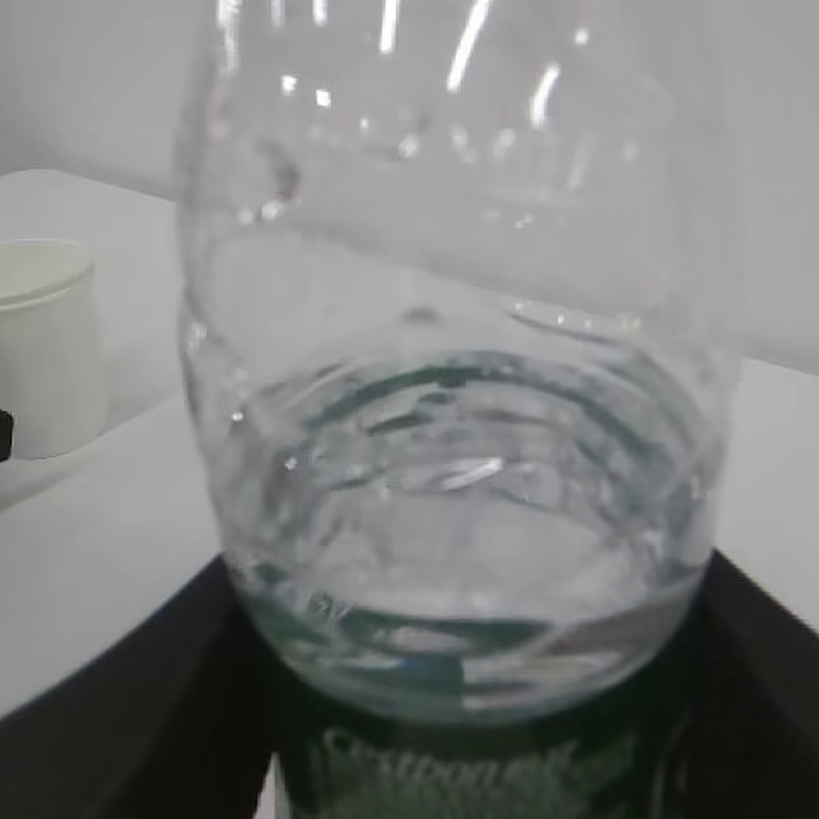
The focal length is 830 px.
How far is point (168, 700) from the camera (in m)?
0.076
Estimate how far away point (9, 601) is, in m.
0.328
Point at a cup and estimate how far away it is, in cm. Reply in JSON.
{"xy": [14, 350], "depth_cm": 36.7}
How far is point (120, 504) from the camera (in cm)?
37.6
